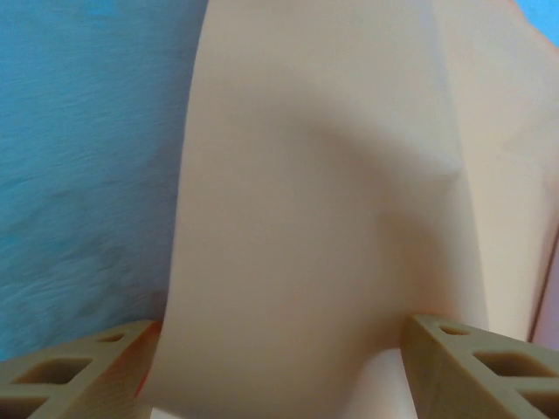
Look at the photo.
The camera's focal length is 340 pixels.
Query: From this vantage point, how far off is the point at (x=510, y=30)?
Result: Its depth is about 153 mm.
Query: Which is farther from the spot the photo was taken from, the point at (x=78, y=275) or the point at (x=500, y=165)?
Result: The point at (x=500, y=165), I'd say.
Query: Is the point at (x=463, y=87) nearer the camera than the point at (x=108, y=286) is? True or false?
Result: False.
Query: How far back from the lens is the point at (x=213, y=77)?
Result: It's about 98 mm away.
